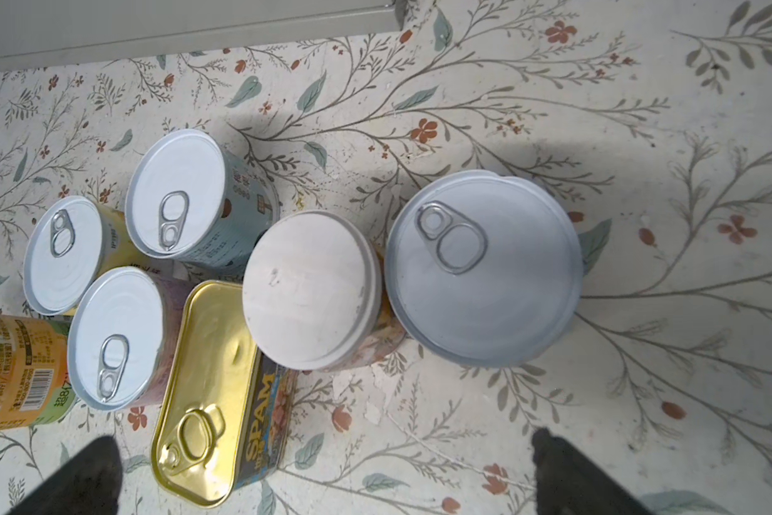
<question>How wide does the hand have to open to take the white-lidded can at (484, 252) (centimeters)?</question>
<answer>7.5 cm</answer>
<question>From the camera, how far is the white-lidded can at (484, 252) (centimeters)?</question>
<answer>17.0 cm</answer>
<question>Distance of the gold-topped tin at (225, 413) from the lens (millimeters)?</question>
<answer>215 mm</answer>
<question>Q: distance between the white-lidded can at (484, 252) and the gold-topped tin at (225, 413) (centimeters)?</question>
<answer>14.8 cm</answer>
